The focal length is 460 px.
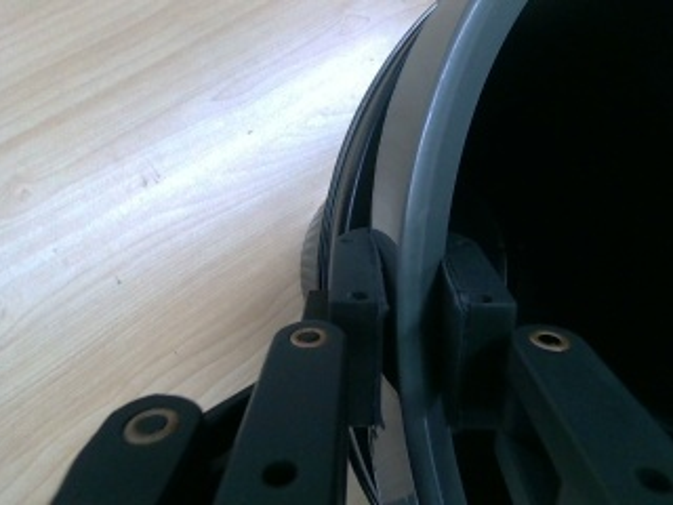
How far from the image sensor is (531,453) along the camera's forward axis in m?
0.069

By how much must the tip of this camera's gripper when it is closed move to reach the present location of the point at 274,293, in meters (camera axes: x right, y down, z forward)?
(-0.067, 0.027, 0.271)

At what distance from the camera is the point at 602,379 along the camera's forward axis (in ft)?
0.205

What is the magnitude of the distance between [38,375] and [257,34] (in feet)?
1.035

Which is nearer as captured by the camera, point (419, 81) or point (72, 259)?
point (419, 81)

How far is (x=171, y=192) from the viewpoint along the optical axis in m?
0.368

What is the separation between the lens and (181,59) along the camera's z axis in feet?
1.217

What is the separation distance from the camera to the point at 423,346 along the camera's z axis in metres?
0.089

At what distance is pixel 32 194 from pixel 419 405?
363mm

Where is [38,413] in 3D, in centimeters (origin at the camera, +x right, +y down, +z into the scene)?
(-22.0, 12.0, 34.9)

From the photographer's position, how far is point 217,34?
0.377 m

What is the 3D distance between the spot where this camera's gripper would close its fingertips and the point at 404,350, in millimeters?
27

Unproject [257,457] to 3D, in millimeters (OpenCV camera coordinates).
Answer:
(-9, 23, 52)

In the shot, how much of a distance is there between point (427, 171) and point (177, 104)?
13.13 inches

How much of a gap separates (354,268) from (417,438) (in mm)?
36

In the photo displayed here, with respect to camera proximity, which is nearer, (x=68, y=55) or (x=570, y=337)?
(x=570, y=337)

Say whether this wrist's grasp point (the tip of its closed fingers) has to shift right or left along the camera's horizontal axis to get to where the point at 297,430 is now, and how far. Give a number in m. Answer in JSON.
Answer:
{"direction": "left", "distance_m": 0.021}

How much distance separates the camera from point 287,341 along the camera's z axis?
0.239 ft

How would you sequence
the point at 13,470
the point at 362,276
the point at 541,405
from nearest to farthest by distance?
1. the point at 541,405
2. the point at 362,276
3. the point at 13,470

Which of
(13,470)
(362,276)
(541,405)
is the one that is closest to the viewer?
(541,405)

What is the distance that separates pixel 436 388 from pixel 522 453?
2.2 centimetres

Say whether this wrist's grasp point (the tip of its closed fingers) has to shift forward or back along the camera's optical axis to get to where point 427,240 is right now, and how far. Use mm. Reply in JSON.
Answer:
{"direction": "back", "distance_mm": 24}

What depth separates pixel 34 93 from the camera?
351mm

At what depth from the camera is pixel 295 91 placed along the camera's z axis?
388 millimetres

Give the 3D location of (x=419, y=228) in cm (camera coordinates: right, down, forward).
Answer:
(1.6, -0.5, 8.8)

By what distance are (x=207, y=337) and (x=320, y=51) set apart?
25.8 centimetres

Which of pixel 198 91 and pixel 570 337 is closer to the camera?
pixel 570 337
